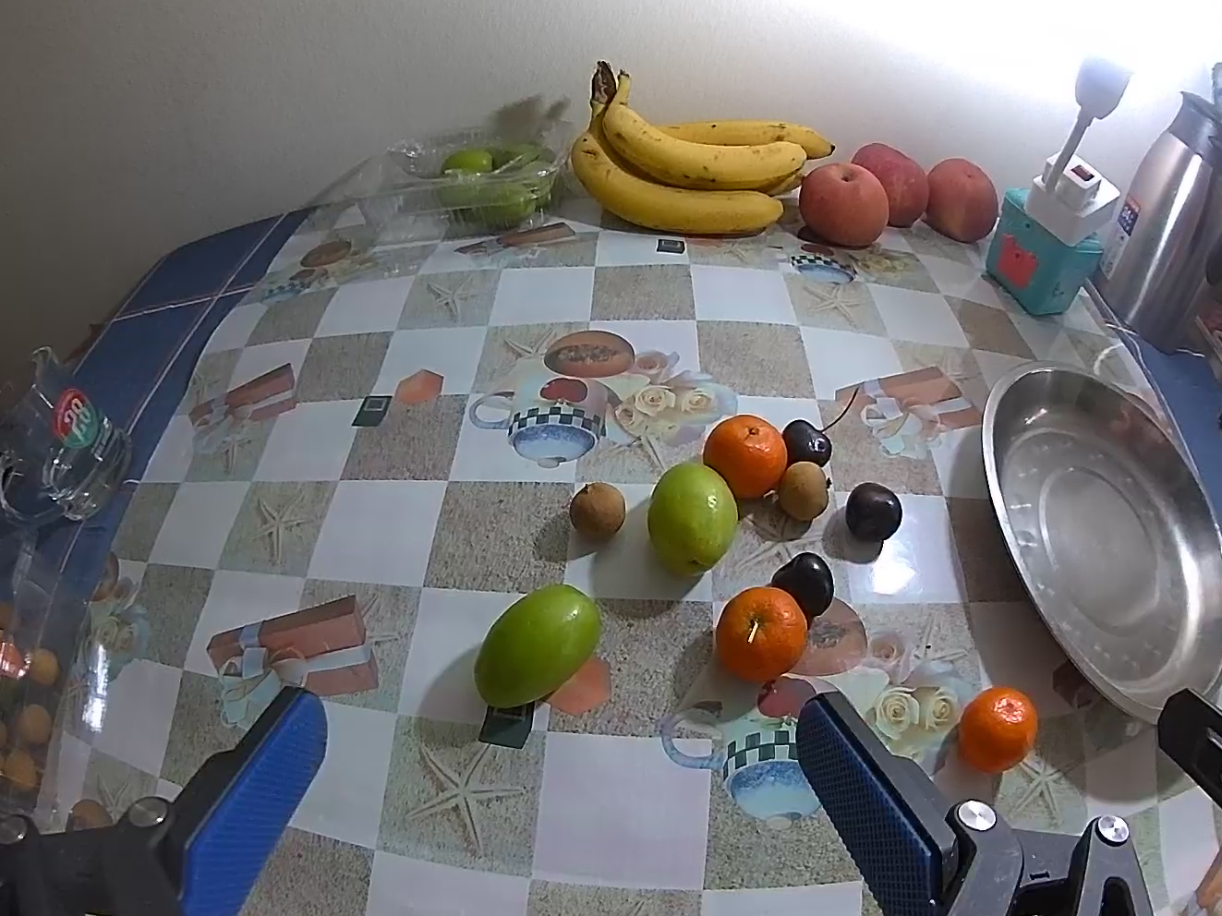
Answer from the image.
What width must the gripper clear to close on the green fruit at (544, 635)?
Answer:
3.5cm
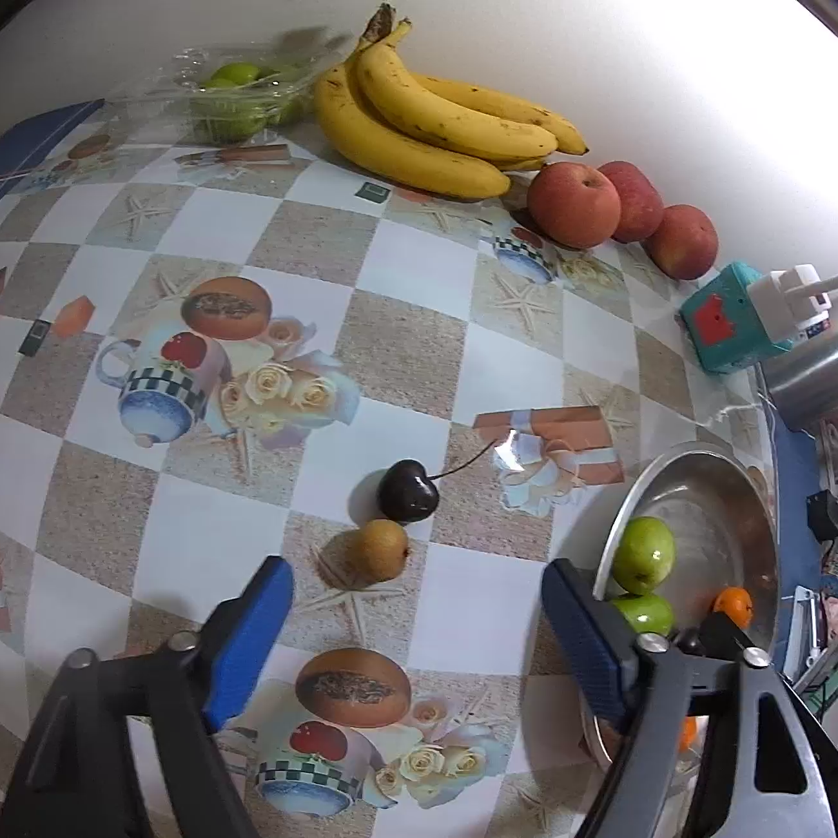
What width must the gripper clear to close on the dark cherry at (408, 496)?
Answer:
2.5cm
